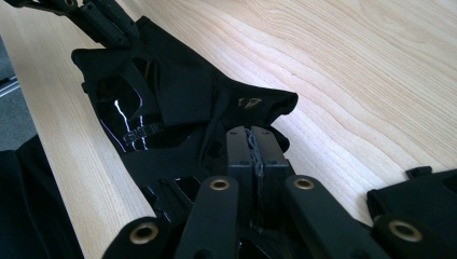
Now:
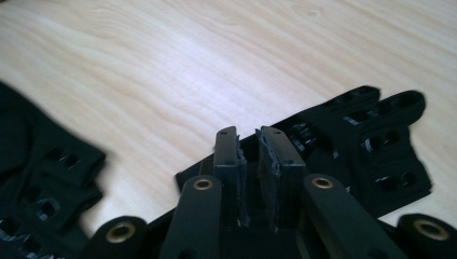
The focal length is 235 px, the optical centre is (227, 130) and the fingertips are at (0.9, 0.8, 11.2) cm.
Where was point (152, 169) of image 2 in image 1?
[334, 178]
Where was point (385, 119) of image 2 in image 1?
out of view
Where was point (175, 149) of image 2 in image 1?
[359, 163]
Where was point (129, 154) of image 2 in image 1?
[310, 157]
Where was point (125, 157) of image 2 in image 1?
[306, 158]
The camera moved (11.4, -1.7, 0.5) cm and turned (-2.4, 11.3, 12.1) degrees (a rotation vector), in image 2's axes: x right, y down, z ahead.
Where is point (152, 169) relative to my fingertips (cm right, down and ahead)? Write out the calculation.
In image 1: (334, 178)
Lens distortion: small
Without the rotation = (334, 178) rotated by (2.4, -11.3, -12.1) degrees = (288, 148)
Parallax in x = 288 − 152 = 136 px
Pixels from centre = 288 − 227 = 61 px
Depth = (focal length × move right − pixels from centre × move ahead) / parallax = (235 × 11.4 − 61 × 0.5) / 136 = (2679 − 30.5) / 136 = 2648.5 / 136 = 19.5 cm
Right of the camera = (x − centre x) × depth / focal length = (152 − 227) × 19.5 / 235 = -6.2 cm
Down from the camera = (y − centre y) × depth / focal length = (169 − 130) × 19.5 / 235 = 3.2 cm
Offset = (right, down, depth) − fingertips = (-6.2, 3.2, 19.5) − (0.9, 0.8, 11.2) = (-7.1, 2.4, 8.3) cm
Between the fingers? no
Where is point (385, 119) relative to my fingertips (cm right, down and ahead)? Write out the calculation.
In image 1: out of view, so can't triangulate
Estimated depth ≈ 18.8 cm
Right of the camera ≈ 12.8 cm
Down from the camera ≈ -0.9 cm
Offset = (right, down, depth) − fingertips = (12.8, -0.9, 18.8) − (0.9, 0.8, 11.2) = (11.9, -1.7, 7.6) cm
Between the fingers? no
